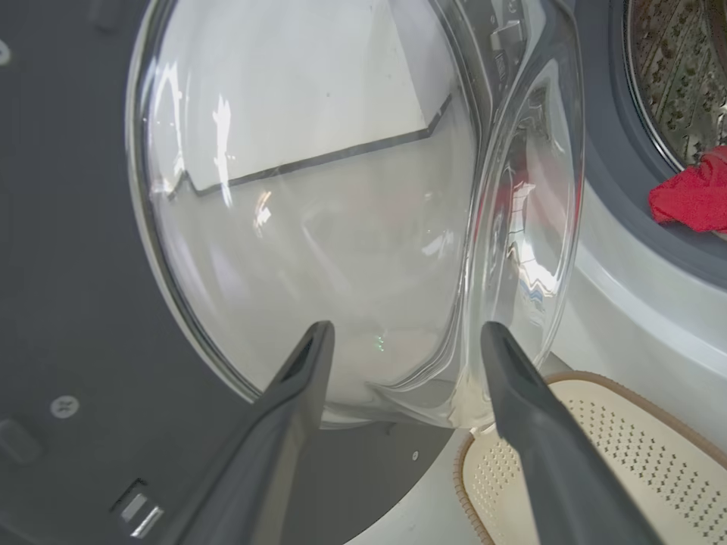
Query: If you measured straight from point 694,45 to point 665,216 with a ruler, what would you get? [inches] Roughly is fine.
Result: ~10 inches
Query: Straight-line distance, point 626,101 to point 719,344? [inches] Roughly is fine.
Result: ~9 inches
Query: Estimate the distance from the camera to point 633,307. [inches] Roughly is fine.
Result: ~15 inches
Query: Which is closer to where the photo was taken from, point 626,101 or point 694,45?
Result: point 626,101
